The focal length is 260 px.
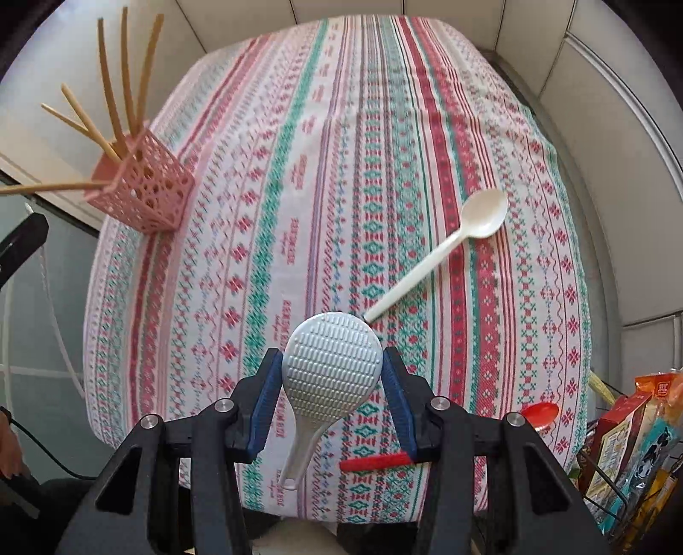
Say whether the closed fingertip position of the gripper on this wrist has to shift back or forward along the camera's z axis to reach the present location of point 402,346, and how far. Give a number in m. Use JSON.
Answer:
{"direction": "forward", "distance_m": 0.060}

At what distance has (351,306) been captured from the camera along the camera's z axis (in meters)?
0.201

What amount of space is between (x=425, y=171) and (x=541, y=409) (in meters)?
0.243

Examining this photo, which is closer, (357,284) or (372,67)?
(357,284)

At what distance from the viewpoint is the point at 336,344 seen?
11.1cm

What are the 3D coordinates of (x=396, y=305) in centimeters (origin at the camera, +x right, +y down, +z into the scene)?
(4.8, 1.3, 19.6)

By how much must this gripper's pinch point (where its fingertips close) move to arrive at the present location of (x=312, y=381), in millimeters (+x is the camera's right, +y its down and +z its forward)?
(-10, 4, -20)

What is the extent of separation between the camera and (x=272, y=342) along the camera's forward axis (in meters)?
0.203

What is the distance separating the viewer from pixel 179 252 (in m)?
0.235

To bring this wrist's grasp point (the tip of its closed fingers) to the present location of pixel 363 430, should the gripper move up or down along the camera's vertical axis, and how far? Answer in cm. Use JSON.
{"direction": "down", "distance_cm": 7.2}

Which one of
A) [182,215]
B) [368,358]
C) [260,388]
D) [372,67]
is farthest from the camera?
[372,67]

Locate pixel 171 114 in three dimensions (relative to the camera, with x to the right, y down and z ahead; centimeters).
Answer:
(-28.0, -30.1, 31.4)

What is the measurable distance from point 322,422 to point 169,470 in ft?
0.240

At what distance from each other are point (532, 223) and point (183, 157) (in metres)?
0.405

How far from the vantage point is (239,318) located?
0.211 metres

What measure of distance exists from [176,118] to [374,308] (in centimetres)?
42.8

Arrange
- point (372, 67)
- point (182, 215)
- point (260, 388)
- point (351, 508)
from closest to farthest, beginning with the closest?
point (260, 388) < point (351, 508) < point (182, 215) < point (372, 67)

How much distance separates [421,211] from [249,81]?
344 millimetres

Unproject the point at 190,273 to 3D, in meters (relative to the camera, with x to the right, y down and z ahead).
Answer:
(-0.139, -0.015, 0.227)

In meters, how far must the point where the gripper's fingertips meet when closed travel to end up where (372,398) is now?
0.077

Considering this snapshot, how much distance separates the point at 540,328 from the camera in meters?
0.173

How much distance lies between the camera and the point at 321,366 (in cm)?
10.9

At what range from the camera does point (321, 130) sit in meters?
0.242

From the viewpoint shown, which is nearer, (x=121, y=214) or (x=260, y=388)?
(x=260, y=388)

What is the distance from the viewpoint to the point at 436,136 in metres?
0.223

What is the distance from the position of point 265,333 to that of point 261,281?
4.4cm

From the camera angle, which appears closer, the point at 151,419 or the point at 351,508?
the point at 151,419
